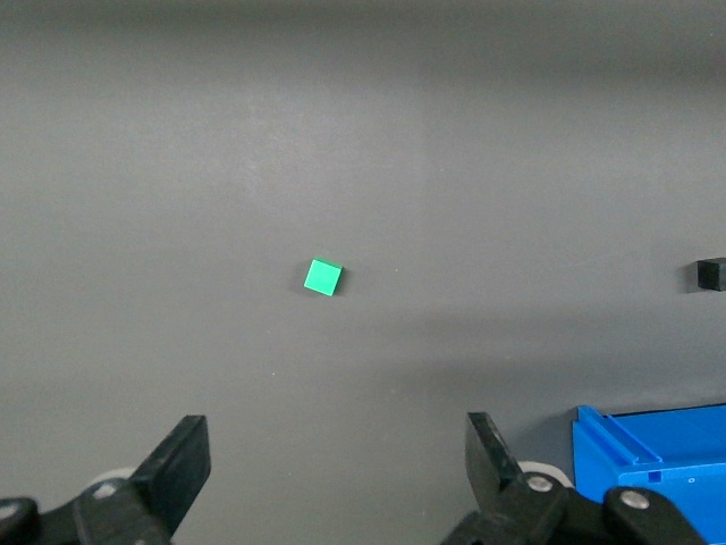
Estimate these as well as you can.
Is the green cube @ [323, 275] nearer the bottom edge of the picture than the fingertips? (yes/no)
No
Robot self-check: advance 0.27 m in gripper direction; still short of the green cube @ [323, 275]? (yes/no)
Yes
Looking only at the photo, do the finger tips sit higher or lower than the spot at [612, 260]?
Lower
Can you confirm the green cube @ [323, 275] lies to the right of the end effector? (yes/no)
No
